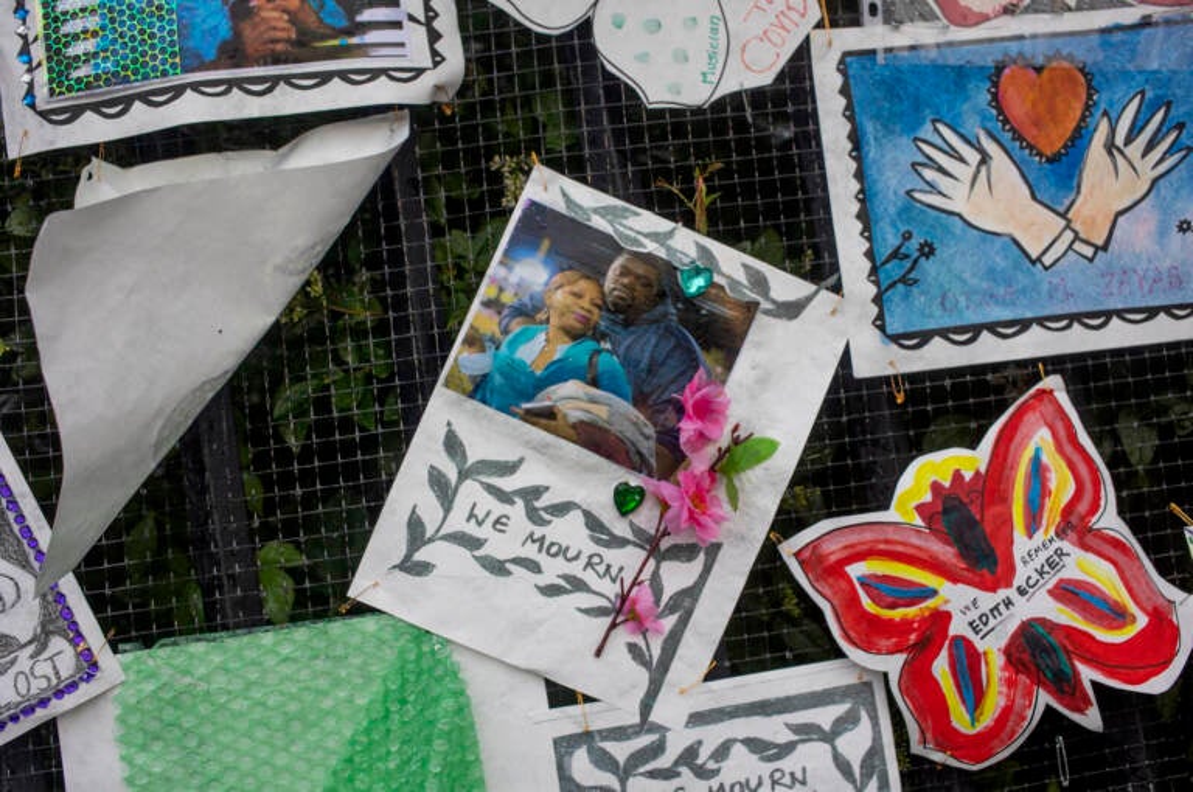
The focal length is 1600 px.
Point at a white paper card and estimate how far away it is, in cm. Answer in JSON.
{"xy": [550, 499], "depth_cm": 95.6}
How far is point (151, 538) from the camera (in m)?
0.963
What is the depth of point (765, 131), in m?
0.975
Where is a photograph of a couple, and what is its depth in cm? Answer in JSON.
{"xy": [592, 339], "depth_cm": 94.8}
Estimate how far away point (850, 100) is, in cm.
96.9
